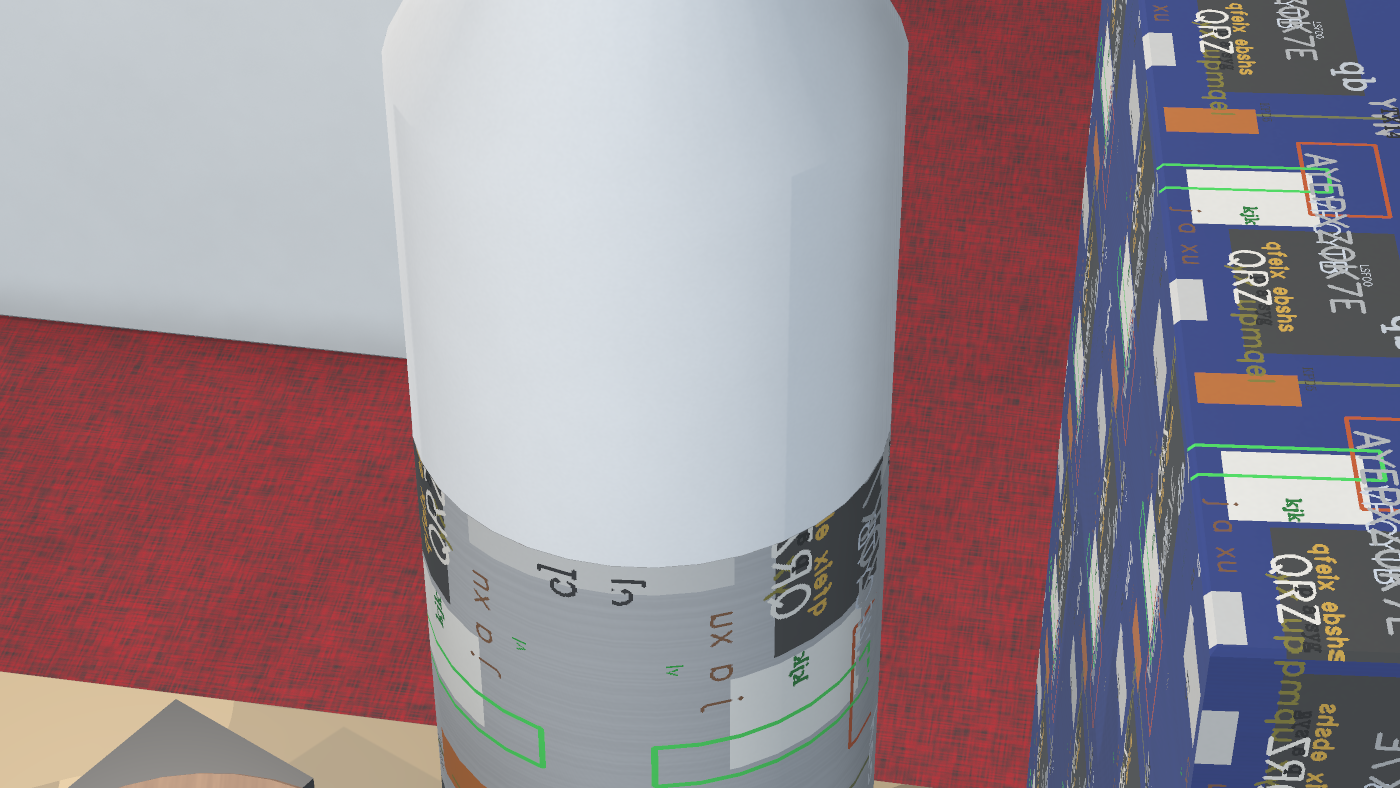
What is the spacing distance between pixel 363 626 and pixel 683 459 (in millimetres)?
1136

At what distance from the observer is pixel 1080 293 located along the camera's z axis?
513 millimetres

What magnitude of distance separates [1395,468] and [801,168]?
146 mm

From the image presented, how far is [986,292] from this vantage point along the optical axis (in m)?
1.843

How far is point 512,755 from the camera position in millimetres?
554

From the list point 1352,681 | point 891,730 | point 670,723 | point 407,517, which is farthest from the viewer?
point 407,517

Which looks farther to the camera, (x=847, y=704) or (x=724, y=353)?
(x=847, y=704)

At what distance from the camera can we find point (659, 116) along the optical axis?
0.461 metres

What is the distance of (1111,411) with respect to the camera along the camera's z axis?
449mm

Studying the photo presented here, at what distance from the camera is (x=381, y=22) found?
64.48 inches

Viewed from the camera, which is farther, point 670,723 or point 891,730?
point 891,730

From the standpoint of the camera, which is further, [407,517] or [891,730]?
[407,517]

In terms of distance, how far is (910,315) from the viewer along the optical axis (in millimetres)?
1825

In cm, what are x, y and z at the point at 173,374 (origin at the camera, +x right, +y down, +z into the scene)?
(-31.5, -1.2, 178.3)

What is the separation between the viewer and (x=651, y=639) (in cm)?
52.3

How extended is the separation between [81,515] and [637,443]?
123.8 centimetres

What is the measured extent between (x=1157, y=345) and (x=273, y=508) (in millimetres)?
1337

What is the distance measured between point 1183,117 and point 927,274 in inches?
57.33

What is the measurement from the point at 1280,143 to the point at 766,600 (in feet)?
0.520

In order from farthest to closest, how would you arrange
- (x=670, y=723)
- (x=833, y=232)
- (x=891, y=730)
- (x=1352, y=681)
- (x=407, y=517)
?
(x=407, y=517), (x=891, y=730), (x=670, y=723), (x=833, y=232), (x=1352, y=681)

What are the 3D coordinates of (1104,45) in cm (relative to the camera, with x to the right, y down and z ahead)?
(6.5, -5.6, 48.2)

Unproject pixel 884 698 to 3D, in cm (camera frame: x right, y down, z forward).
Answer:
(9.7, 16.0, 157.0)

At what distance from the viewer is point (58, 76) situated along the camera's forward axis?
170.0 centimetres
